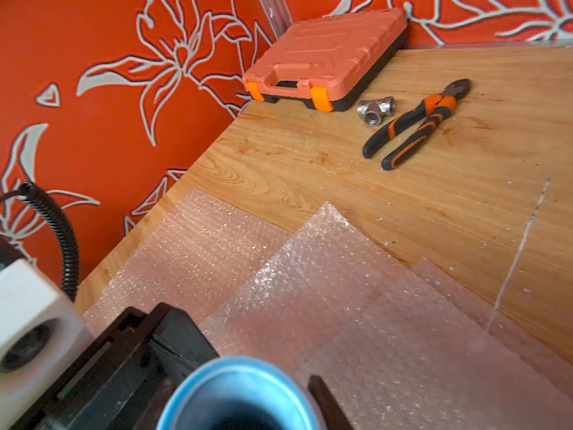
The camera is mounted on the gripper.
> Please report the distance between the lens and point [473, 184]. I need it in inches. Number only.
14.6
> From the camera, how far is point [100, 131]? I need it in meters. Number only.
0.571
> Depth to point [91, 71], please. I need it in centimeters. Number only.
53.1
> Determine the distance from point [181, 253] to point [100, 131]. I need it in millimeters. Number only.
291
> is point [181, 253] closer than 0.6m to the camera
yes
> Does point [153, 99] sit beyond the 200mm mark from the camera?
yes
